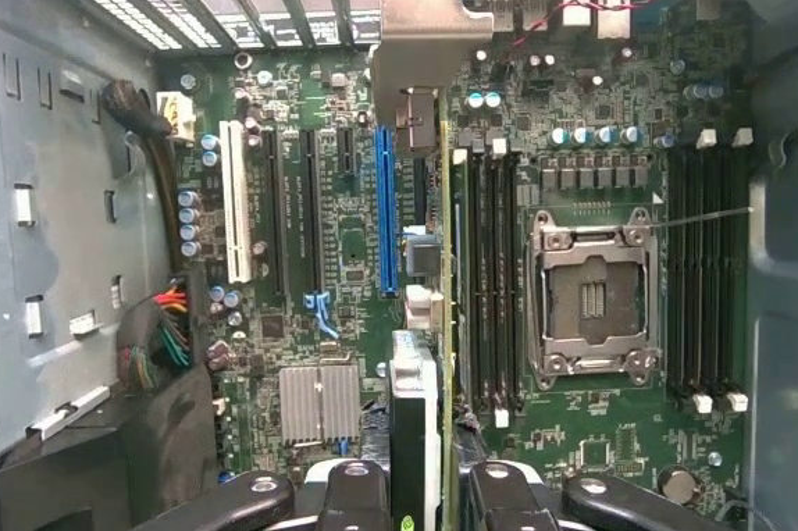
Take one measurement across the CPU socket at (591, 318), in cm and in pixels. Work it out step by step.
Real span ≈ 8.3 cm
Opposite edges: (589, 227), (593, 373)
Span in pixels = √((593 − 589)² + (373 − 227)²) = 146 px
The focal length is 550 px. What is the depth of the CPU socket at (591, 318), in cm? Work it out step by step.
Depth = focal length × real span ÷ span in pixels = 550 × 8.3 ÷ 146 = 31.3 cm
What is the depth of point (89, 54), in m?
0.230
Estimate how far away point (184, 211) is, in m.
0.296
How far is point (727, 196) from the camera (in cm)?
30.7
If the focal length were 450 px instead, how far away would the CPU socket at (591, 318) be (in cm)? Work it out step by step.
Depth = focal length × real span ÷ span in pixels = 450 × 8.3 ÷ 146 = 25.6 cm
